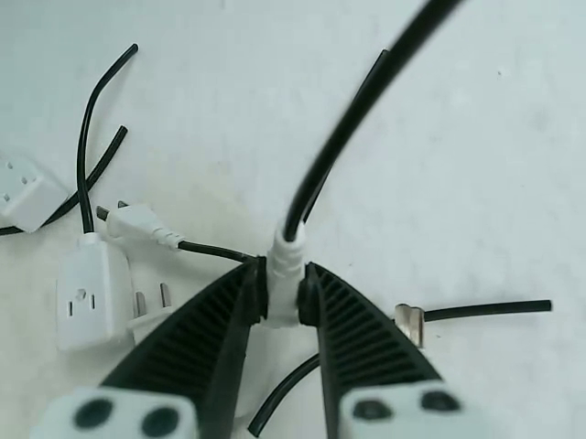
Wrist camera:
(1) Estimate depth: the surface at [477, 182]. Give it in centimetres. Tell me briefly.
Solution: Looking through the camera, the surface at [477, 182] is about 18.3 centimetres away.
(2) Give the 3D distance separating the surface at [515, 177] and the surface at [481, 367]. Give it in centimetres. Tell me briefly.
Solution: The surface at [515, 177] and the surface at [481, 367] are 8.1 centimetres apart.
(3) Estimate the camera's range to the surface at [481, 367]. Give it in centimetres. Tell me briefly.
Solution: From where the picture was taken, the surface at [481, 367] is about 16.1 centimetres away.
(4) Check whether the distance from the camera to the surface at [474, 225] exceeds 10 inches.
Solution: no
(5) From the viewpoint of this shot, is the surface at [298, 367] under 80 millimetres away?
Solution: no
